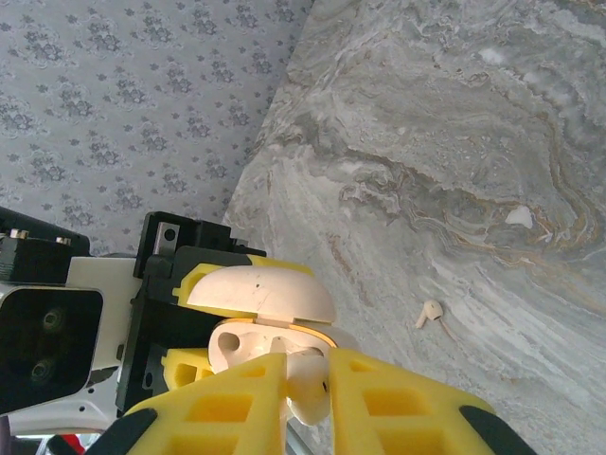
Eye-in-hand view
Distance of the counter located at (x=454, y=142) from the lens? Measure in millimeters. That's 373 mm.
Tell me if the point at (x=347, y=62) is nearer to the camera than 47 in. yes
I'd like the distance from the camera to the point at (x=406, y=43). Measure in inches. The camera is 18.8 in from the point at (x=406, y=43).
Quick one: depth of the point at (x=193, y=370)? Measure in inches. Depth: 6.0 in.
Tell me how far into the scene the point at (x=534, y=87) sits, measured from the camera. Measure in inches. 12.9 in, roughly.
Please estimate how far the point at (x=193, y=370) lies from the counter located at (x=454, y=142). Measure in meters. approx 0.331 m
